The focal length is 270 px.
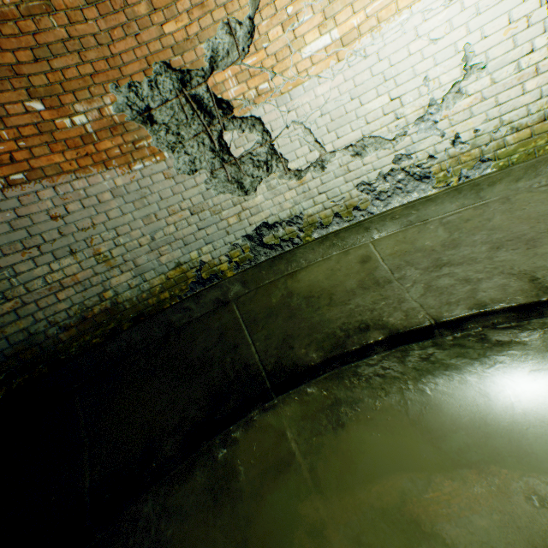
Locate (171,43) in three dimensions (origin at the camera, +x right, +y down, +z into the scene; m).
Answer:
(-1.03, -2.32, 2.75)

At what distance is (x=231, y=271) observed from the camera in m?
3.34

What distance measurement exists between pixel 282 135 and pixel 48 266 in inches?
107

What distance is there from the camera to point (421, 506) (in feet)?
3.44

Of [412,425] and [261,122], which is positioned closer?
[412,425]

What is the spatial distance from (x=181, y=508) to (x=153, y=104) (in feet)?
11.2

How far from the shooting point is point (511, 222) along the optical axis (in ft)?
7.78

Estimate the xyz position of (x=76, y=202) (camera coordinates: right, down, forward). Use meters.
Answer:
(-1.98, -0.72, 2.74)

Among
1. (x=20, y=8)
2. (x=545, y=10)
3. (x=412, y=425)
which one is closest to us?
(x=412, y=425)

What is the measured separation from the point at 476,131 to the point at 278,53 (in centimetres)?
208

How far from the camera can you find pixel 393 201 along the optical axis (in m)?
3.04

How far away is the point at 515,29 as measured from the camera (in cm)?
224

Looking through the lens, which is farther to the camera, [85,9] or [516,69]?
[85,9]

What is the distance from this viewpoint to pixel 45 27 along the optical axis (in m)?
2.44

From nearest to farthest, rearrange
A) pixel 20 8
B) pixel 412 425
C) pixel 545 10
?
pixel 412 425 < pixel 545 10 < pixel 20 8

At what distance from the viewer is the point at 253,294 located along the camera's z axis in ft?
10.4

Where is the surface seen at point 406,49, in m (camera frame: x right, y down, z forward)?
(1.23, -2.08, 2.54)

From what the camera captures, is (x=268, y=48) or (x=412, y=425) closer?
(x=412, y=425)

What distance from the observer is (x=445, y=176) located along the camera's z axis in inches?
110

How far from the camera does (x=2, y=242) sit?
2.45 m

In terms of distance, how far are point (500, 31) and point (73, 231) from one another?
423 centimetres

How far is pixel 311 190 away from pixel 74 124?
8.19 ft

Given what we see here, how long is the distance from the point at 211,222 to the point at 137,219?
2.57 ft
